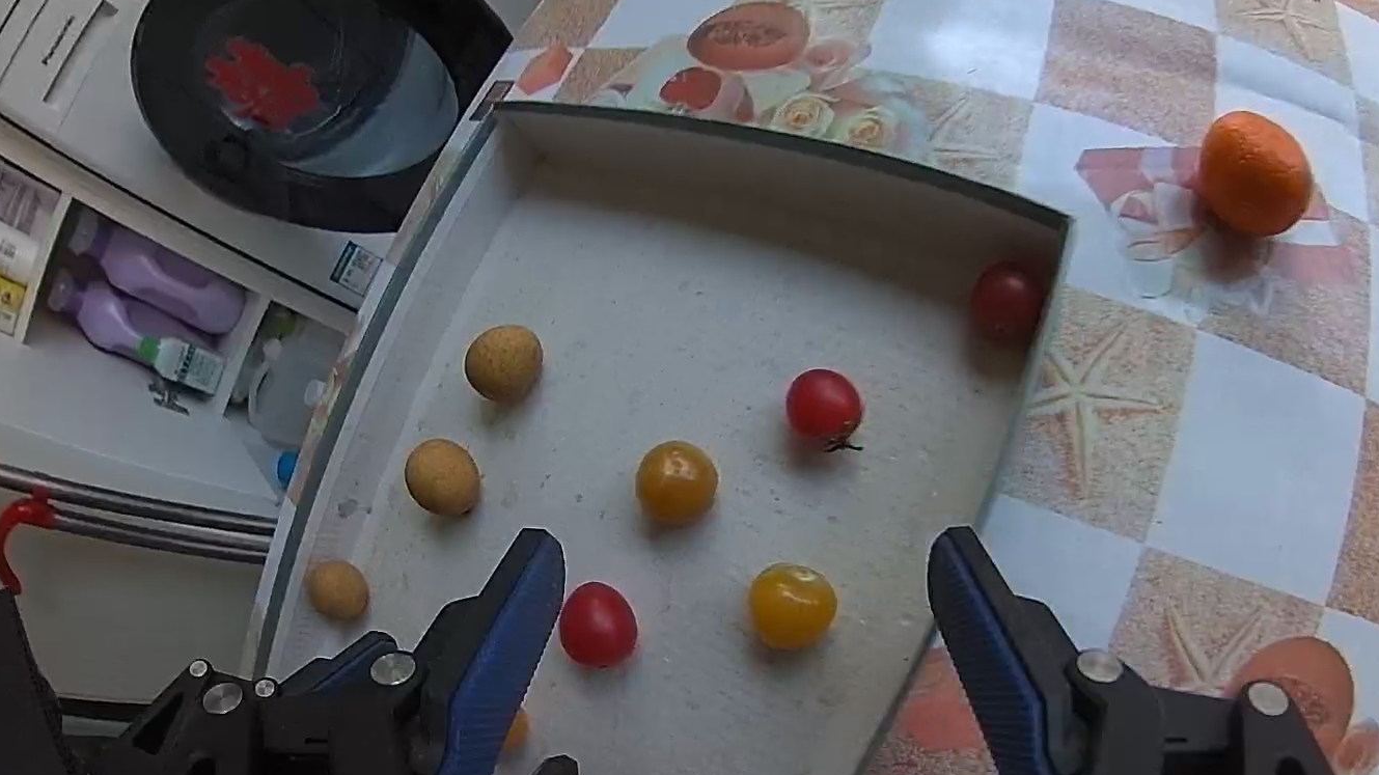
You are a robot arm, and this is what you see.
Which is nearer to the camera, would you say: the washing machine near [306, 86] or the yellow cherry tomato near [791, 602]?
The yellow cherry tomato is closer to the camera.
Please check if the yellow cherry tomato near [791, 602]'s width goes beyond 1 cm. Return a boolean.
True
